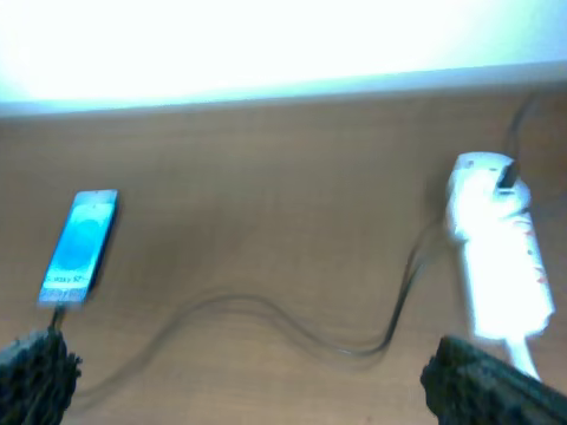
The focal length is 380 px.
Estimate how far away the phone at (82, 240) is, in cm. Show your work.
True size ≈ 18.5 cm
Edges: (61, 305), (99, 190)
Apparent size = sqrt((99 - 61)^2 + (305 - 190)^2) = 121 px
Depth = focal length * true size / apparent size = 380 * 18.5 / 121 = 58.1 cm
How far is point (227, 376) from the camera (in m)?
0.416
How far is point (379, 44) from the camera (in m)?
0.558
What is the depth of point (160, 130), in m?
0.681
